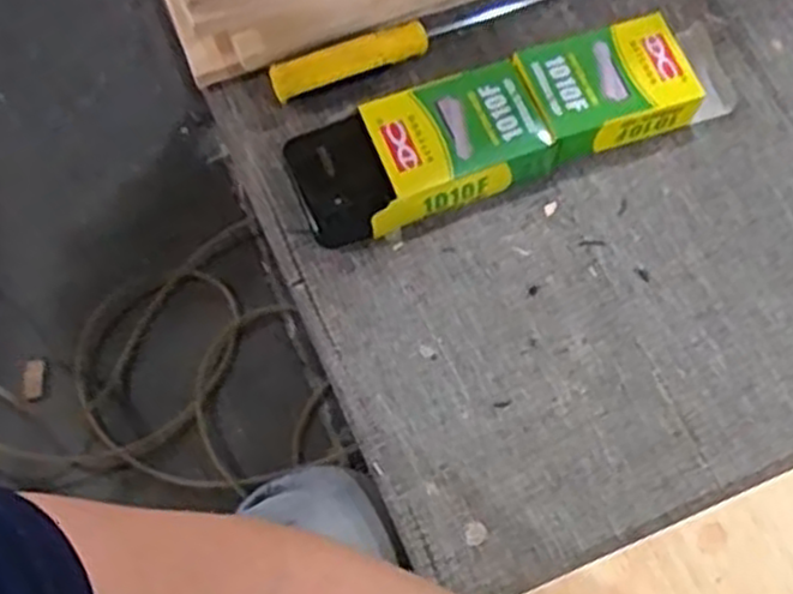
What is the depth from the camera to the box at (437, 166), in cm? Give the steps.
Edge pixels: (301, 201), (538, 111)
Actual size parallel to the image plane ≈ 16.9 cm
Size in the image = √((538 - 301)² + (201 - 111)²) = 254 px
Focal length ≈ 870 px
Depth = focal length × actual size / size in the image = 870 × 16.9 / 254 = 57.9 cm
